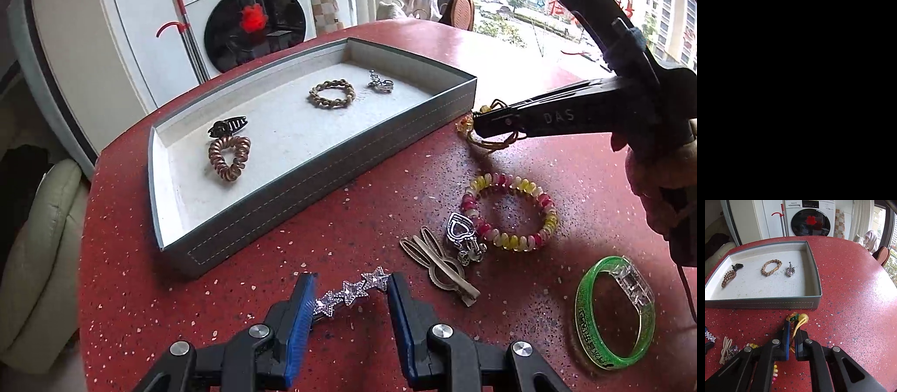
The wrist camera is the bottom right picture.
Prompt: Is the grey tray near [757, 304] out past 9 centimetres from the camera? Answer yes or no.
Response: Yes

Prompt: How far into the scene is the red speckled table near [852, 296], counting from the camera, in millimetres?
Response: 167 millimetres

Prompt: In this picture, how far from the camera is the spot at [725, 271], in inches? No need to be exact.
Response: 9 inches

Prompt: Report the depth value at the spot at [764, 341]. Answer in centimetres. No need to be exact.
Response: 12 centimetres

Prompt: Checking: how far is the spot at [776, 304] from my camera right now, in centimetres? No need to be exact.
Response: 13 centimetres

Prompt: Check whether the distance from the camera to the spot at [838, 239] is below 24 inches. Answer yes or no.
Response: Yes

